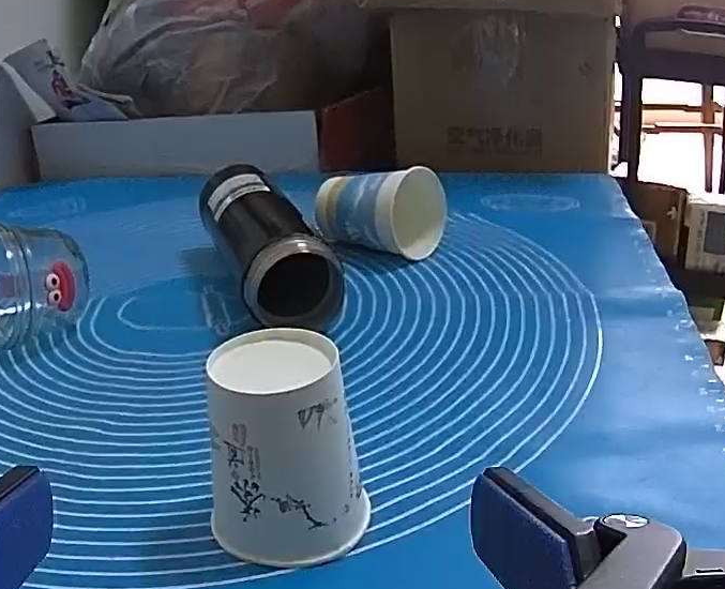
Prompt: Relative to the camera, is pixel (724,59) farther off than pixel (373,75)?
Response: No

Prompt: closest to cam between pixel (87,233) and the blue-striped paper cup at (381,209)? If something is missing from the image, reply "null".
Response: The blue-striped paper cup at (381,209)

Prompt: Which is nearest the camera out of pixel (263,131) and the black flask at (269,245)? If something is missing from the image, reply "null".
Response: The black flask at (269,245)

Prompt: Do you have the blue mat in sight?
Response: Yes

